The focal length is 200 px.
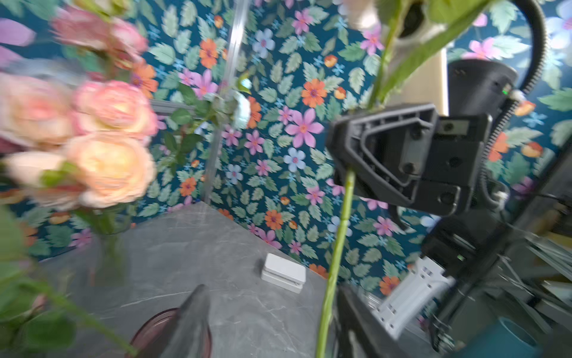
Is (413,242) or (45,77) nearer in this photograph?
(45,77)

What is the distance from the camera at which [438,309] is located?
0.665 metres

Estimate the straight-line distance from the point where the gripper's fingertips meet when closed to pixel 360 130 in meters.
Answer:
0.097

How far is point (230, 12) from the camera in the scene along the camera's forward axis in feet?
2.398

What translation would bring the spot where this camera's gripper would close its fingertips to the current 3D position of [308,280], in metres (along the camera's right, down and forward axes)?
(0.119, 0.299, 0.650)

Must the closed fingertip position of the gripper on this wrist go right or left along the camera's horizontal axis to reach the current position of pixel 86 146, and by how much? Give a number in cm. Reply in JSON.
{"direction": "left", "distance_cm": 17.8}

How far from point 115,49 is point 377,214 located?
78.7 centimetres

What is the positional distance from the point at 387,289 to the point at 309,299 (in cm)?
33.0

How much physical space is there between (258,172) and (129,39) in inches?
27.43

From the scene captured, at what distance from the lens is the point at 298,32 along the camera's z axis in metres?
0.711

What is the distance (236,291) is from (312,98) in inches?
26.07

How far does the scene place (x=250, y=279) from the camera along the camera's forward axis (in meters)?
0.665

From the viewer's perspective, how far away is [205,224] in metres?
0.830

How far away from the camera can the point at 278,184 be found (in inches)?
34.12

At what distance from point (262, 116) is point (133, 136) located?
651 mm

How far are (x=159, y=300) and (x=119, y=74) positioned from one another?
504mm

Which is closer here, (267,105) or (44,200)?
(44,200)

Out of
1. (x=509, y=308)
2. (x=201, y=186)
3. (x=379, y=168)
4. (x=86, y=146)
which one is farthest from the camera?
(x=201, y=186)

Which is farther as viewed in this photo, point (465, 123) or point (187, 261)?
point (187, 261)

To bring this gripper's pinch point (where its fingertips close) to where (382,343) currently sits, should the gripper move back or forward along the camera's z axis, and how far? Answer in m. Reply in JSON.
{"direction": "back", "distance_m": 0.035}

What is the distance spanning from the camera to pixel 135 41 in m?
0.216

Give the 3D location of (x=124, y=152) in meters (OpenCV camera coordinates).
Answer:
(-0.155, -0.026, 0.203)

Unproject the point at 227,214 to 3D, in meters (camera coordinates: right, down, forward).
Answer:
(-0.249, 0.165, 1.016)

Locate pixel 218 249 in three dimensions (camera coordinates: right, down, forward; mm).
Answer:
(-215, 237, 734)

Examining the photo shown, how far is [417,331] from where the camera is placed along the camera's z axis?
26.79 inches

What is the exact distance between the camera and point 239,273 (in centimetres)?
66.8

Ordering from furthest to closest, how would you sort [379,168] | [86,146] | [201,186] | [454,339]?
[201,186] → [454,339] → [86,146] → [379,168]
